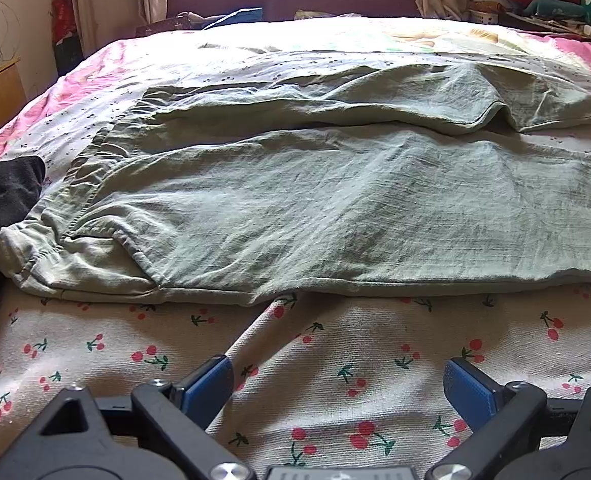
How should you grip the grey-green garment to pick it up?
Pinch a raised fold of the fabric between your fingers and lift it gently.
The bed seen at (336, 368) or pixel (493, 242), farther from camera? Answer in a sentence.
Seen from the camera, of the bed seen at (336, 368) and pixel (493, 242) the further one is pixel (493, 242).
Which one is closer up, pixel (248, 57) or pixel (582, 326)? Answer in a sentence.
Of pixel (248, 57) and pixel (582, 326), the camera is closer to pixel (582, 326).
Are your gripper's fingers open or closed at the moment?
They are open, with a wide gap between them.
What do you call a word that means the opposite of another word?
An antonym
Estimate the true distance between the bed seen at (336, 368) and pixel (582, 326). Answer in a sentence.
distance from the bed seen at (336, 368) to pixel (582, 326) is roughly 5.0 inches
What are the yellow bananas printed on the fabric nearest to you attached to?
The print nearest you shows red cherries rather than bananas, and they have green stems and leaves.
